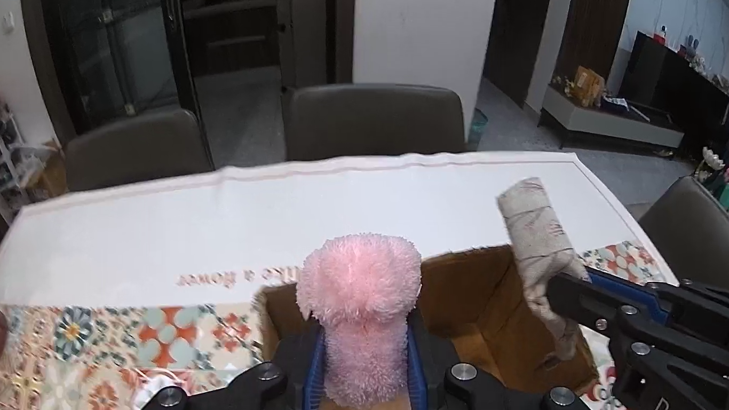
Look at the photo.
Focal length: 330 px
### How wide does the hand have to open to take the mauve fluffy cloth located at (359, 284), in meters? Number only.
0.034

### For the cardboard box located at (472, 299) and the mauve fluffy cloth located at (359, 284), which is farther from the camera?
cardboard box

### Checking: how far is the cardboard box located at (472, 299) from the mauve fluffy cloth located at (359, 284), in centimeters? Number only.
27.2

